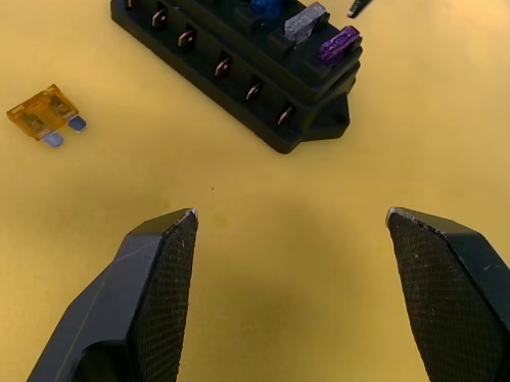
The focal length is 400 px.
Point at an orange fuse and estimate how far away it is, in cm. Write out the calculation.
Position in the image: (46, 114)
Edges: (32, 97), (62, 142)
Apparent span = √((62 - 32)² + (142 - 97)²) = 54 px
Physical span ≈ 1.9 cm
Distance from the camera = focal length × physical span / apparent span = 400 × 1.9 / 54 = 14.1 cm
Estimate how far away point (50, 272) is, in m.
0.121
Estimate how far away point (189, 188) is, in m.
0.146
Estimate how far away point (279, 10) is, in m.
0.153
